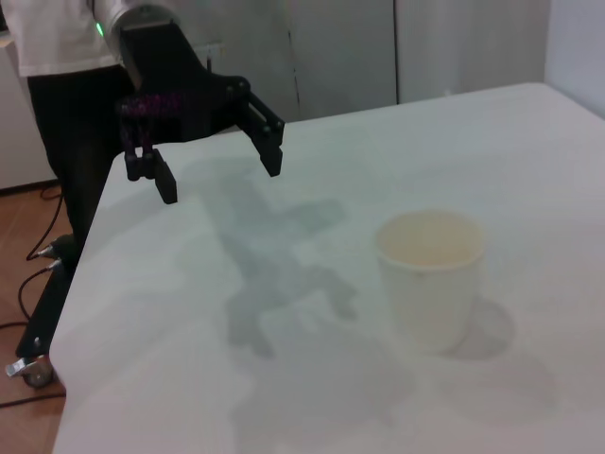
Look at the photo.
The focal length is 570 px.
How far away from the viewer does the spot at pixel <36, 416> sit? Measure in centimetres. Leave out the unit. 142.8
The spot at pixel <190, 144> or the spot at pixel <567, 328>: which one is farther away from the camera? spot at pixel <190, 144>
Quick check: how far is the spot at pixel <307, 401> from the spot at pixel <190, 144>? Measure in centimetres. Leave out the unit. 47.0
